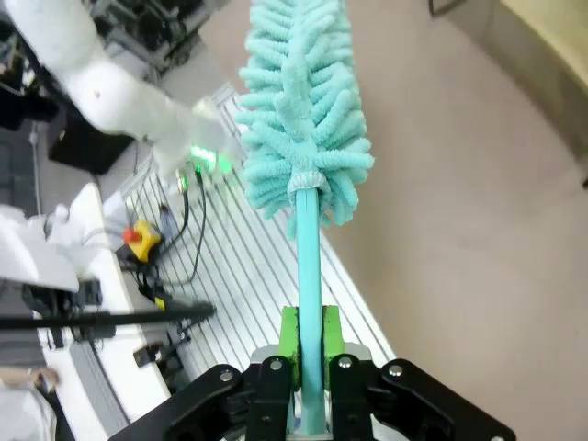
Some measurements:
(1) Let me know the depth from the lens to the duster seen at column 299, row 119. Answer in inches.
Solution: ~5.2 in
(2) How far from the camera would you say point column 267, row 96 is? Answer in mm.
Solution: ~140 mm
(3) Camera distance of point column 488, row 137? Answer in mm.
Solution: ~433 mm
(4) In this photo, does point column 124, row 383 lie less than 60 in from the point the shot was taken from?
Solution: yes
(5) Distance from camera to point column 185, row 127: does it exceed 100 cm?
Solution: no
